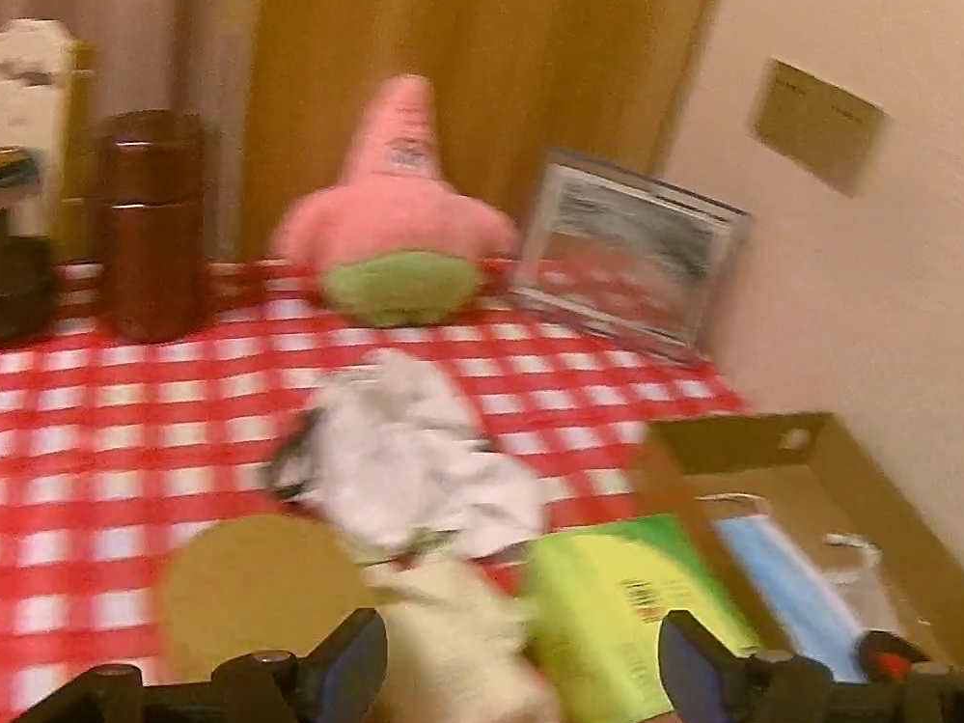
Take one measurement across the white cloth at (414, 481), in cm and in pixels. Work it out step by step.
Physical size: about 16.0 cm
Edges: (322, 378), (481, 556)
Size in the image = sqrt((481 - 322)^2 + (556 - 378)^2) = 239 px
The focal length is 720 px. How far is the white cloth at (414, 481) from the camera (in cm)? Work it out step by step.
Distance = focal length * physical size / size in the image = 720 * 16.0 / 239 = 48.2 cm
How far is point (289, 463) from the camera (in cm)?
45.3
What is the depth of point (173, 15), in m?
1.125
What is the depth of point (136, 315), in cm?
57.1
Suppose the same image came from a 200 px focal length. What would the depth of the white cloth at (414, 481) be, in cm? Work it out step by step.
Distance = focal length * physical size / size in the image = 200 * 16.0 / 239 = 13.4 cm
